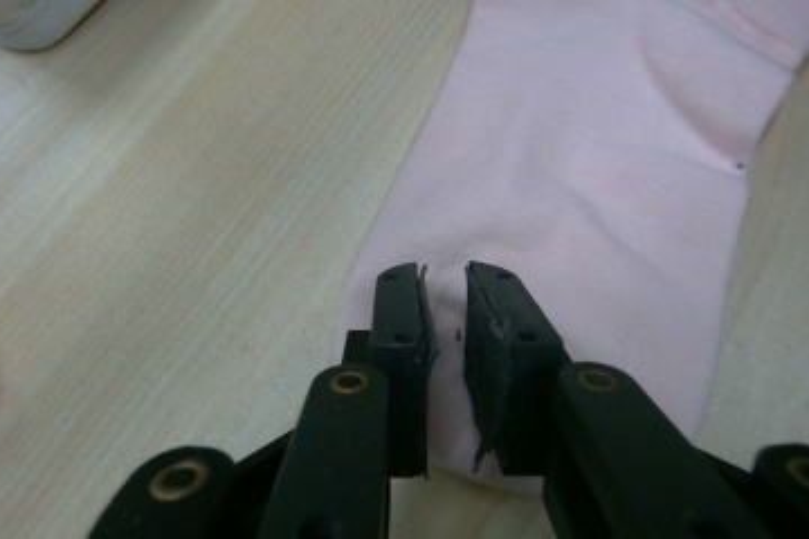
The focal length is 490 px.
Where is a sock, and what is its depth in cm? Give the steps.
Position in the image: (571, 183)
Edge pixels: (414, 146), (729, 266)
Apparent size = sqrt((729 - 414)^2 + (266 - 146)^2) = 337 px
True size ≈ 8.2 cm
Depth = focal length * true size / apparent size = 490 * 8.2 / 337 = 11.9 cm
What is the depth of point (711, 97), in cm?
12.7
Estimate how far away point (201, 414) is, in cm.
11.4
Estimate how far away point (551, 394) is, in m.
0.07
